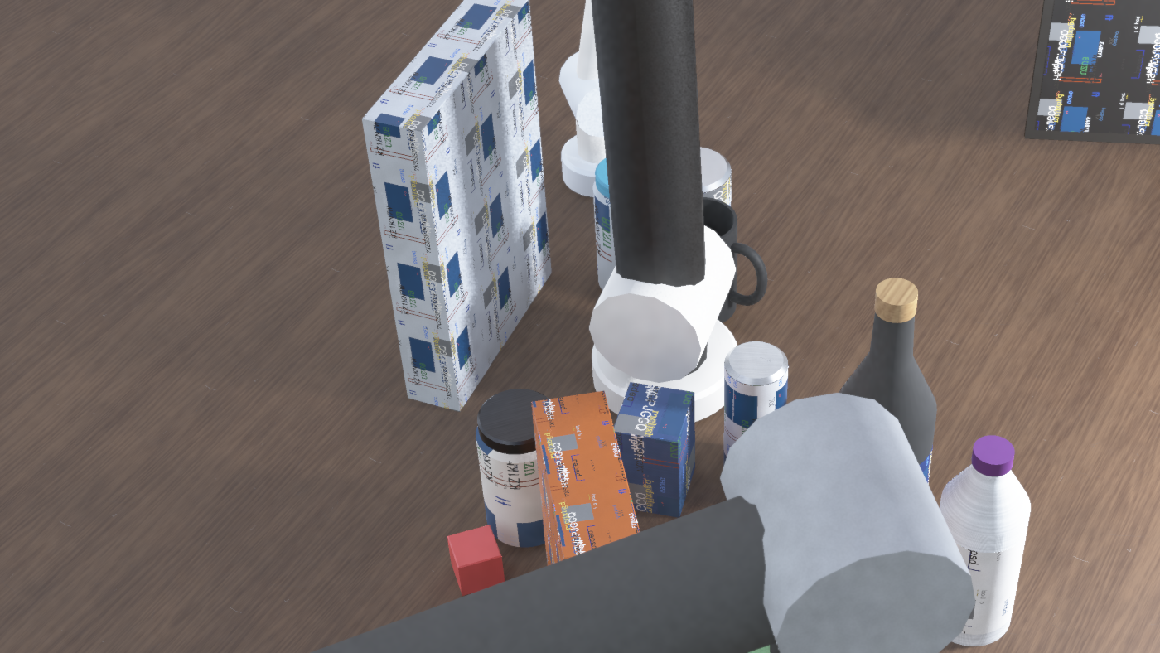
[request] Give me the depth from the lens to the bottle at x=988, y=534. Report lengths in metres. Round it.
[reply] 1.3 meters.
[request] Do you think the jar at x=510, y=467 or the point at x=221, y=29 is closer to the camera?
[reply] The jar at x=510, y=467.
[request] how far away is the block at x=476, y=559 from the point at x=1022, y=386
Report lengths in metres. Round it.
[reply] 0.5 meters.
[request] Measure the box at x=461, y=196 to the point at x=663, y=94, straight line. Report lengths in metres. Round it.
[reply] 0.2 meters.
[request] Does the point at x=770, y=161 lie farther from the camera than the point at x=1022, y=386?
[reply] Yes.
